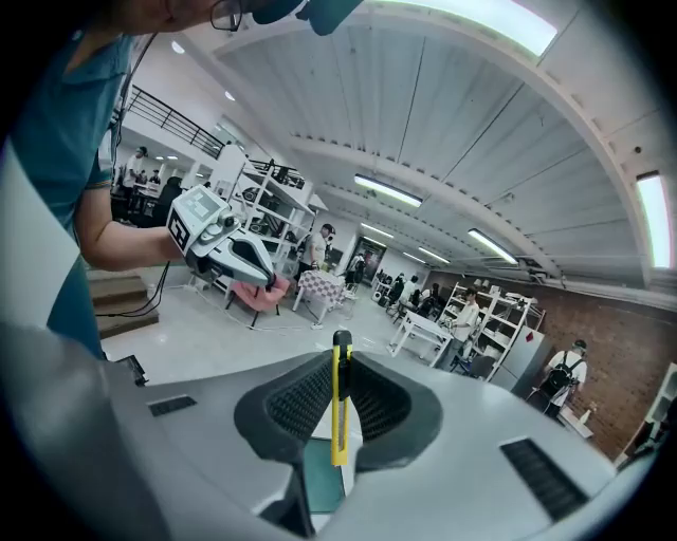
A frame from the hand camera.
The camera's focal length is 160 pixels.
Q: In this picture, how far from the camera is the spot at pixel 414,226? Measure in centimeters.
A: 471 centimeters.
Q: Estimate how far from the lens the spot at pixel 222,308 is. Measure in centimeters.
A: 208 centimeters.
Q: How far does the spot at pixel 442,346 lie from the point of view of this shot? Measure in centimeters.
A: 251 centimeters.
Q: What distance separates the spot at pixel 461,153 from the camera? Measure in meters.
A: 1.50 meters.
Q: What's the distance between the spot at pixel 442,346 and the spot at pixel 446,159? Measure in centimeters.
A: 310 centimeters.
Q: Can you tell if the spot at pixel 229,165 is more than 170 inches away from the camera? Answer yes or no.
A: Yes.
